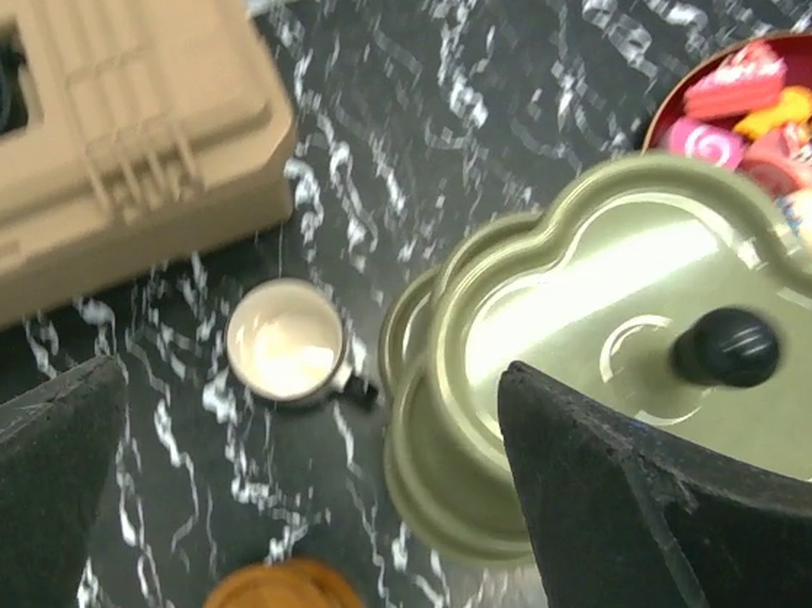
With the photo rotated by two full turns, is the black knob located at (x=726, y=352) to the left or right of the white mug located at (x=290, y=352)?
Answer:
Right
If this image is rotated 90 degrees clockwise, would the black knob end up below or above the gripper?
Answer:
Below
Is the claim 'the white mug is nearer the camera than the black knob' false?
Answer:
Yes
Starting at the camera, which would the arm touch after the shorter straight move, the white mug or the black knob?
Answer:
The black knob
